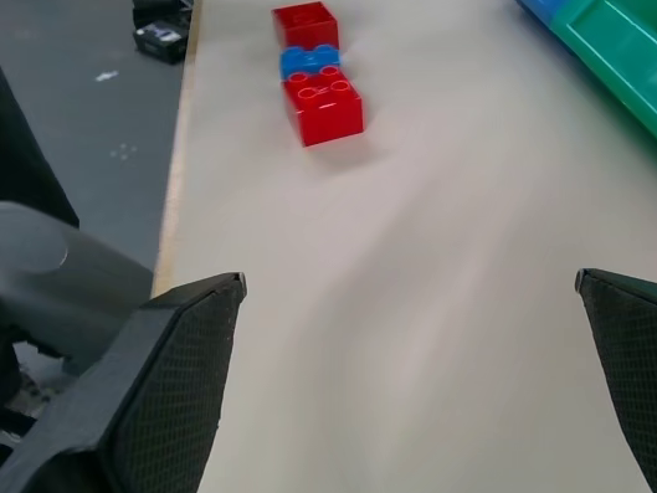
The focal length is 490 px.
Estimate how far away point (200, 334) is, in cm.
7.9
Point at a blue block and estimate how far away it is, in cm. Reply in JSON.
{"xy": [296, 61], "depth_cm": 25.1}
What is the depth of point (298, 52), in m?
0.253
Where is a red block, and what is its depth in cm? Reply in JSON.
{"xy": [324, 104], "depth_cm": 22.7}
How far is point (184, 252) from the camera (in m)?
0.193
